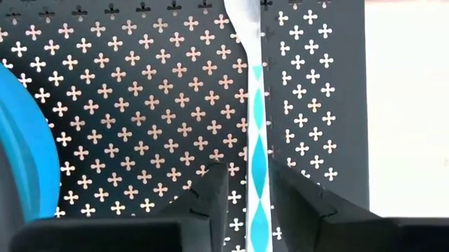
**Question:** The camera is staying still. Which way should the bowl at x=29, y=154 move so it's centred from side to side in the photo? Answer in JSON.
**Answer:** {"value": "right"}

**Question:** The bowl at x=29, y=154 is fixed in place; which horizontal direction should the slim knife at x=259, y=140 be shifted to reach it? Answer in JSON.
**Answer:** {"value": "left"}

